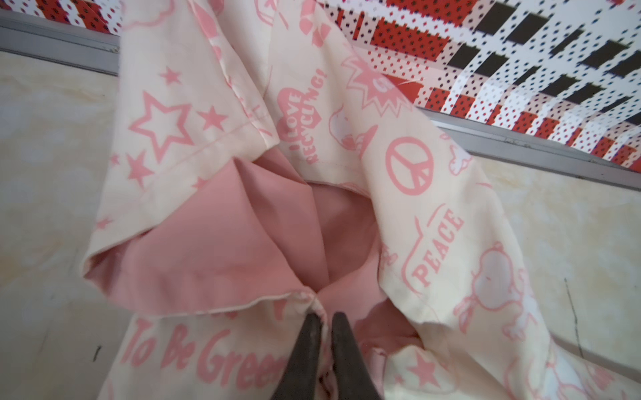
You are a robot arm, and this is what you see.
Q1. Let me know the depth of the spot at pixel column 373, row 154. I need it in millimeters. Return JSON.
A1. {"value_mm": 116}

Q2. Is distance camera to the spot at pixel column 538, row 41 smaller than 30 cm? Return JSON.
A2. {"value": true}

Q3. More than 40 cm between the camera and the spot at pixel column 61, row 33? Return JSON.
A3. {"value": false}

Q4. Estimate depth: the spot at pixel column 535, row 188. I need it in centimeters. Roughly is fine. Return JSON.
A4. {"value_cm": 21}

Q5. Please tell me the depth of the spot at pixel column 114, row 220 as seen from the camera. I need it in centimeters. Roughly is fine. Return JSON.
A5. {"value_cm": 8}

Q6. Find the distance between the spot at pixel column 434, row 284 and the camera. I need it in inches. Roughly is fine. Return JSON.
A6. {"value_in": 4}

